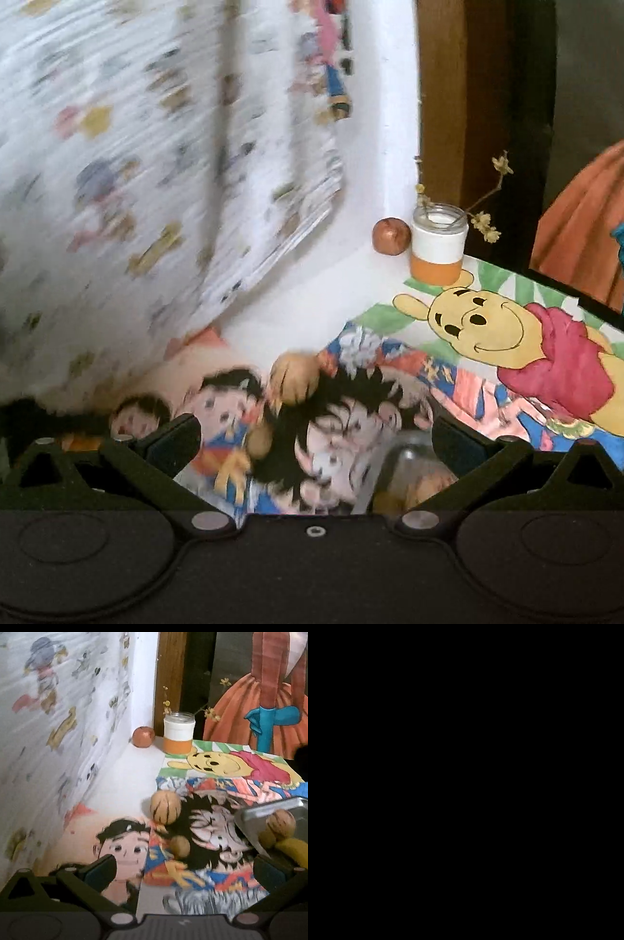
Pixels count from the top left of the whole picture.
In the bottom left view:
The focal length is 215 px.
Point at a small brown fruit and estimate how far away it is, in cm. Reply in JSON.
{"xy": [179, 846], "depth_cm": 28.0}
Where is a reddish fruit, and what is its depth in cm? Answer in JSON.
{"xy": [143, 736], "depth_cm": 57.0}
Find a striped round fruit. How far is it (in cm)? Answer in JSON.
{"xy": [281, 825], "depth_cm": 30.5}
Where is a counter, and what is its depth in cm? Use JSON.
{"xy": [124, 777], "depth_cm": 45.3}
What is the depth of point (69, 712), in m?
0.220
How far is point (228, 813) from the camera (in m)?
0.386
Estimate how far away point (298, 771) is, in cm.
95.2
